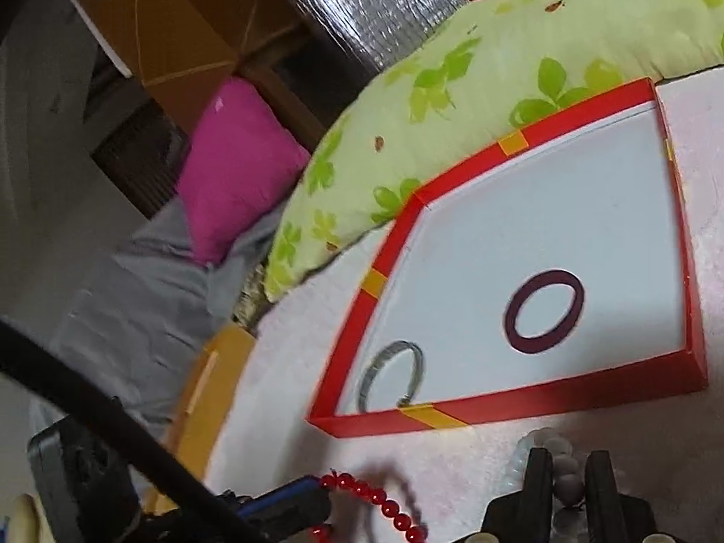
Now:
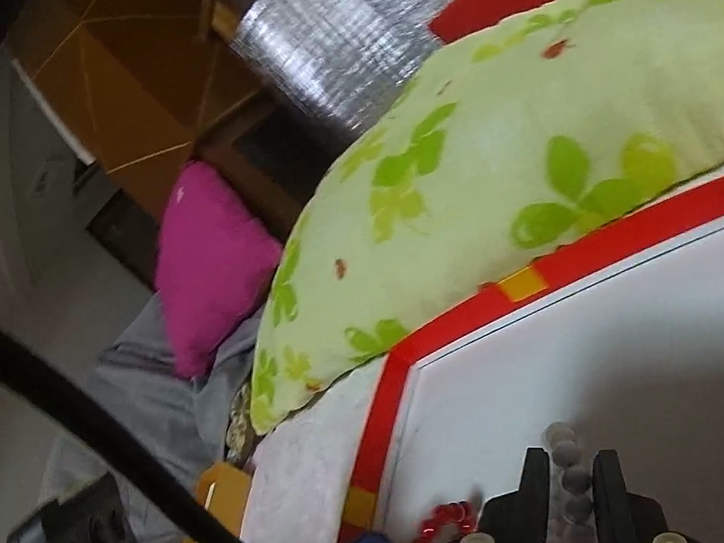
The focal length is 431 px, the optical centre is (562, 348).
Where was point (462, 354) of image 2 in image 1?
[465, 192]
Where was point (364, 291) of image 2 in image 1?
[395, 158]
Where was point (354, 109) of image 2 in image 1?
[382, 48]
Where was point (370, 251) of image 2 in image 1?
[405, 130]
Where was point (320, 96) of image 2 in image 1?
[355, 33]
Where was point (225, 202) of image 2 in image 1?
[260, 113]
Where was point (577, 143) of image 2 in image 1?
[559, 63]
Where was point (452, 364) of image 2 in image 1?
[457, 199]
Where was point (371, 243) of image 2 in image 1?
[406, 125]
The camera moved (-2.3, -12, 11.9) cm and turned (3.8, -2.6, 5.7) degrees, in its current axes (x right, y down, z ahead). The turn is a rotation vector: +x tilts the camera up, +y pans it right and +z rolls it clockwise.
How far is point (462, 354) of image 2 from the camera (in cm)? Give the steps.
Same point in image 1: (465, 192)
Lens distortion: too large to triangulate
Depth by eye ≈ 28.6 cm
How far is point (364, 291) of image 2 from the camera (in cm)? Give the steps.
Same point in image 1: (395, 158)
Lens distortion: too large to triangulate
Depth by eye ≈ 33.6 cm
